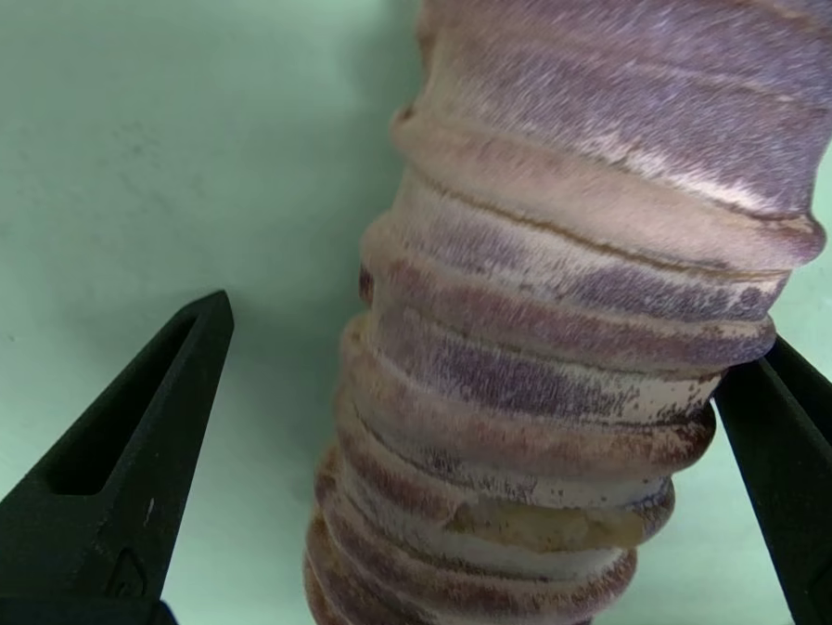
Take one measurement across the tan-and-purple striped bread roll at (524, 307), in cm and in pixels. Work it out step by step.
True size ≈ 6.0 cm
Opposite edges: (359, 267), (742, 362)
Apparent size = √((742 − 359)² + (362 − 267)²) = 395 px
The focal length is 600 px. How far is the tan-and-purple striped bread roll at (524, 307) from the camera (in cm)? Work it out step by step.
Distance from the camera = focal length × true size / apparent size = 600 × 6.0 / 395 = 9.1 cm
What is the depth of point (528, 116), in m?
0.075
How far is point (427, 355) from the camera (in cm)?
9.0
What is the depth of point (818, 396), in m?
0.088
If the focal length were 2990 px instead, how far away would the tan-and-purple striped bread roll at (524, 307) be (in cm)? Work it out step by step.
Distance from the camera = focal length × true size / apparent size = 2990 × 6.0 / 395 = 45.4 cm
